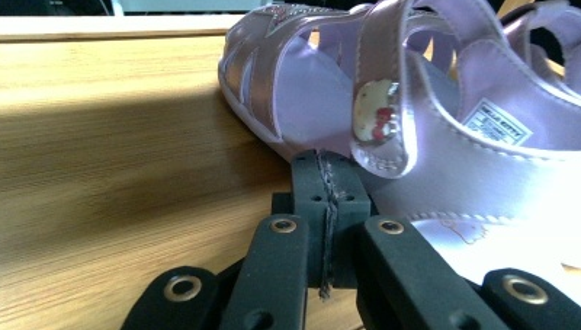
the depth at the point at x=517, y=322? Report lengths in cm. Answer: 4.9 cm from the camera.
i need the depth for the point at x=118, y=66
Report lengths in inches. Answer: The point at x=118, y=66 sits about 6.3 in away.
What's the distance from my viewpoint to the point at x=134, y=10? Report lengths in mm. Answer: 1486 mm from the camera.
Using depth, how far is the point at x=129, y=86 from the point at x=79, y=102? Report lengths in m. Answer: roughly 0.023 m
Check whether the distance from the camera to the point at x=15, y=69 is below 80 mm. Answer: No
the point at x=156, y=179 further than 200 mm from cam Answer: No
